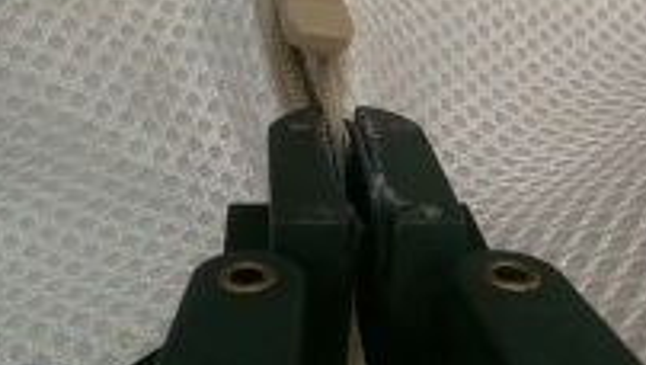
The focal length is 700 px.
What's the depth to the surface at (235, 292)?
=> approximately 6.5 centimetres
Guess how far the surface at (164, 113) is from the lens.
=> approximately 11.1 centimetres
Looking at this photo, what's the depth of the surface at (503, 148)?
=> approximately 13.9 centimetres
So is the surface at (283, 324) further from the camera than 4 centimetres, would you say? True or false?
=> true
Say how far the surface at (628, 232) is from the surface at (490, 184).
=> approximately 2.7 centimetres
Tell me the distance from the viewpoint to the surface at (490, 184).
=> approximately 13.5 centimetres
